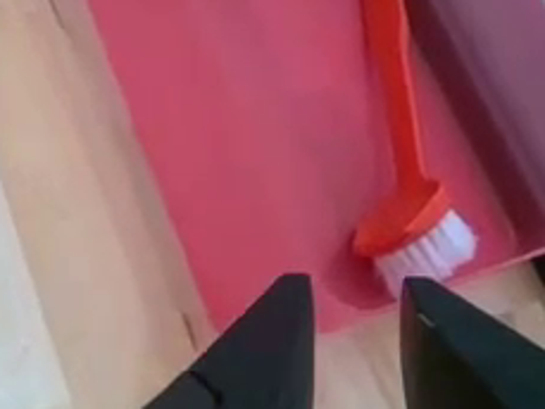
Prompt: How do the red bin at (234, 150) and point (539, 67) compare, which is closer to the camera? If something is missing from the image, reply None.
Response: the red bin at (234, 150)

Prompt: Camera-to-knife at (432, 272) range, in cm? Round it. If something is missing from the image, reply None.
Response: None

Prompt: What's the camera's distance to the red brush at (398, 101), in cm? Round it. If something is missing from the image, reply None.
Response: 36 centimeters

